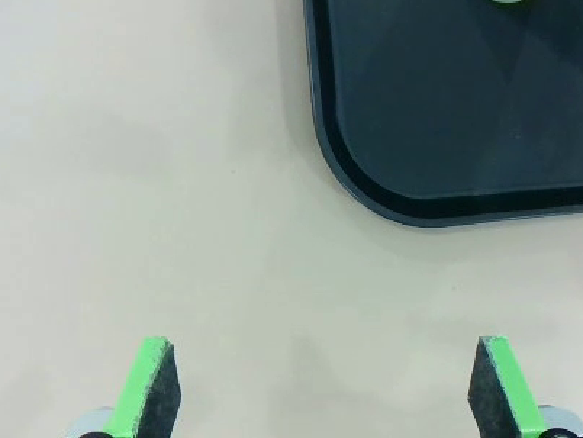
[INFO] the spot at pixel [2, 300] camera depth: 25 centimeters
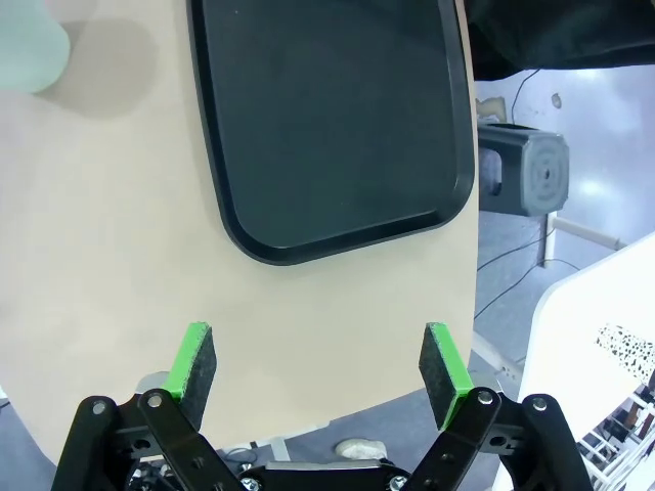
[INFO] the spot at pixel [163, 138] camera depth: 29 centimeters
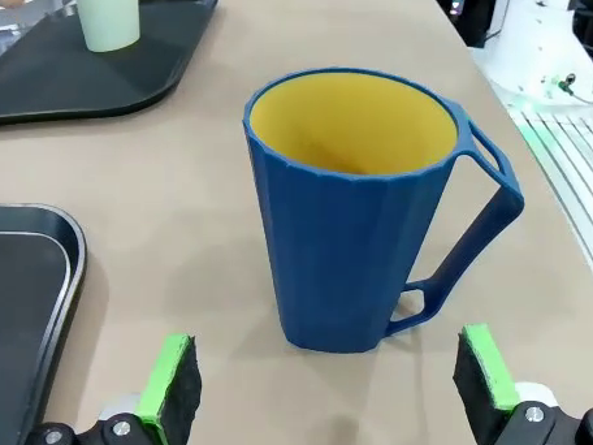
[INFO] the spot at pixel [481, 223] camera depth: 18 centimeters
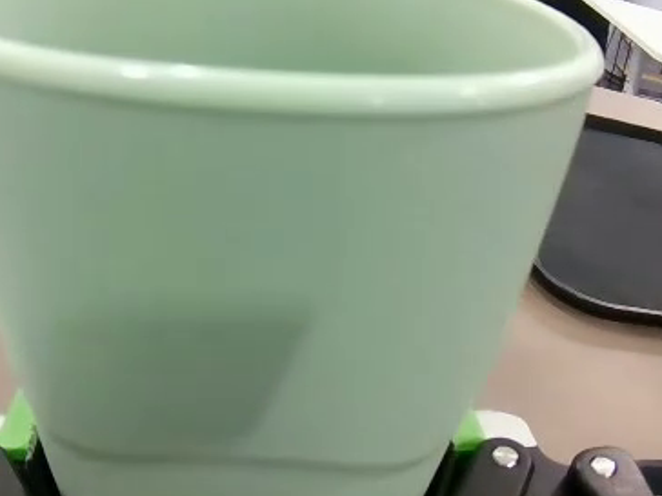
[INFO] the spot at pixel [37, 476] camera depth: 10 centimeters
